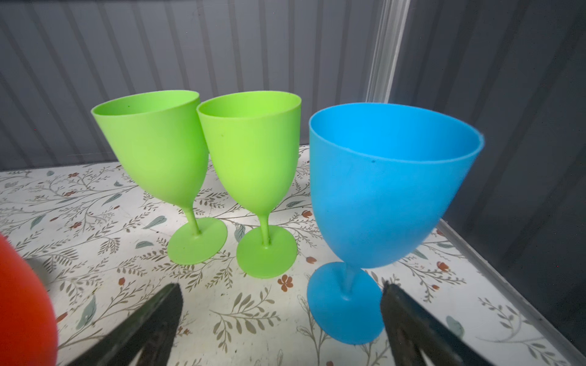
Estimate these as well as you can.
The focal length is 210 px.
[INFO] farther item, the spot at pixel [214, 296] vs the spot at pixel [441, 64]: The spot at pixel [441, 64].
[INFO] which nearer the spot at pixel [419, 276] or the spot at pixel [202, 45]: The spot at pixel [419, 276].
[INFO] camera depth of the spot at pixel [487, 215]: 27.5 cm.
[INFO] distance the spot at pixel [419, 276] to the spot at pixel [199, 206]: 30.2 cm.
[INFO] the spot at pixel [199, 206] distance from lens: 32.3 cm.
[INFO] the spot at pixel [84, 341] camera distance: 18.0 cm.
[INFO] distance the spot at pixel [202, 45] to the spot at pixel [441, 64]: 42.9 cm.
